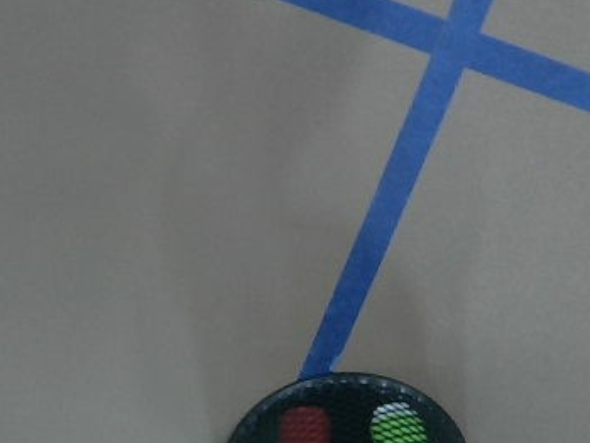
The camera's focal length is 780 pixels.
Q1. How far is pixel x=198, y=103 from where the picture was taken, in mm? Digits only.
A1. 220

Q2. Camera distance of pixel x=100, y=281, in mm? Digits only.
A2. 235

Q3. Give me the range from the camera to pixel x=271, y=124. I need it in mm. Digits only.
A3. 222

Q4. camera to pixel x=460, y=437 distance pls
I need it in mm. Digits only.
A4. 250

Q5. Measure pixel x=271, y=124 to pixel x=100, y=281, straight line. I need it in mm. Digits only.
A5. 71

Q6. Estimate the distance between the camera and pixel x=379, y=367. I need it in mm. Digits only.
A6. 246

Q7. Find the depth of pixel x=337, y=220. I need it in mm. Digits only.
A7. 231

Q8. From where this photo was taken, how far away is pixel x=403, y=120, in mm? Digits only.
A8. 222

